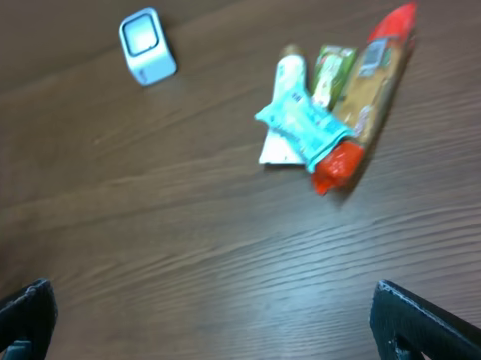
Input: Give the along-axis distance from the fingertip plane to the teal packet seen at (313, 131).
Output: Estimated 368 mm.
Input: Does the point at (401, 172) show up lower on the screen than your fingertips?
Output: Nope.
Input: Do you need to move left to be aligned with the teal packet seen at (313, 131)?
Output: Nope
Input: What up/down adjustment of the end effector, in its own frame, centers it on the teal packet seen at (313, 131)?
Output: Go 57 mm down.
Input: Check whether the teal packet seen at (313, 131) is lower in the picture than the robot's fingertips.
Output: Nope.
